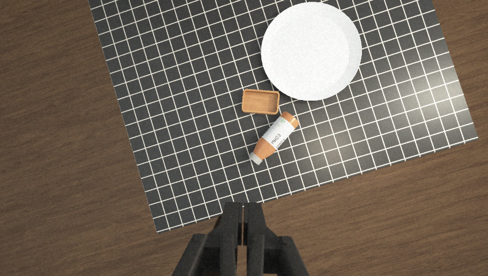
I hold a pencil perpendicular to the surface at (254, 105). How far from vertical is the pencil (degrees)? around 0°
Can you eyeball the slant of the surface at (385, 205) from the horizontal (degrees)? around 0°
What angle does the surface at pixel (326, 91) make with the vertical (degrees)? around 62°
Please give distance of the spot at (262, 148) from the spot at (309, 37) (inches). around 11 in
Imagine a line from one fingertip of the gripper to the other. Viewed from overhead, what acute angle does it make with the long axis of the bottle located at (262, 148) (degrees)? around 50°
